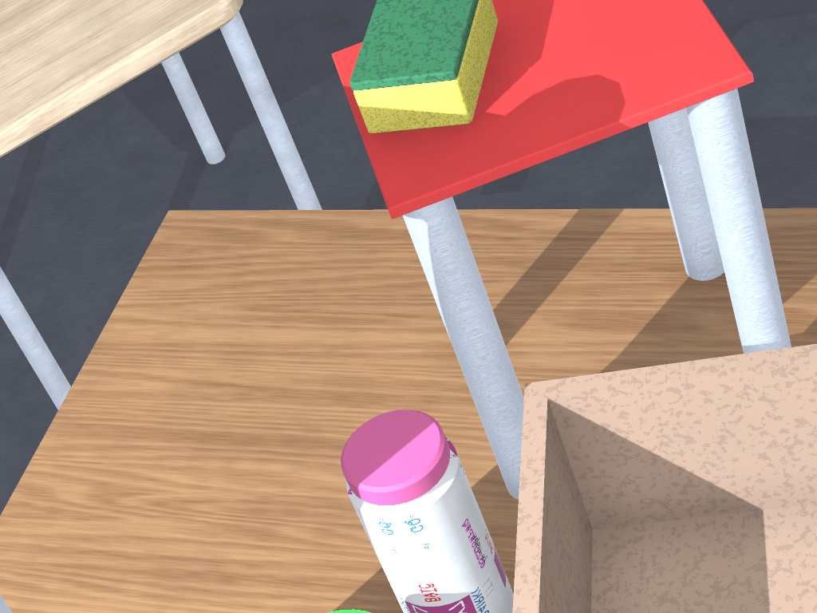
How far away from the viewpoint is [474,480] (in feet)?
3.852

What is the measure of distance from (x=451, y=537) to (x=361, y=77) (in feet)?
0.828

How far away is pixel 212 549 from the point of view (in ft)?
3.922

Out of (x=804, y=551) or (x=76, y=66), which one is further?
(x=76, y=66)

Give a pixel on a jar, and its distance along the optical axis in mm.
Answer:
(423, 516), 993 mm

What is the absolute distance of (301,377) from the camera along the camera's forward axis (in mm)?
1286

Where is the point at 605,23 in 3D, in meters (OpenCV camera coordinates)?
(0.110, -0.158, 1.045)

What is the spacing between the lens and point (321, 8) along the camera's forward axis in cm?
291.2

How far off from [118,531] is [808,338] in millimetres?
463

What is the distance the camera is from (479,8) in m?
1.039

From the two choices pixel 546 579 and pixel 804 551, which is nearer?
pixel 546 579

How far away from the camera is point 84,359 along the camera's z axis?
2.468m

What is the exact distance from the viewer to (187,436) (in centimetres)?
127.7

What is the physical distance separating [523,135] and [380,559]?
0.246m

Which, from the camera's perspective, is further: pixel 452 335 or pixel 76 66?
pixel 76 66

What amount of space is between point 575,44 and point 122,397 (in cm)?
46.1

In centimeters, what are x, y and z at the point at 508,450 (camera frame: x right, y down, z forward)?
(6.0, 8.6, 111.9)

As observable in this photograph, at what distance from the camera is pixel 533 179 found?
247.0cm
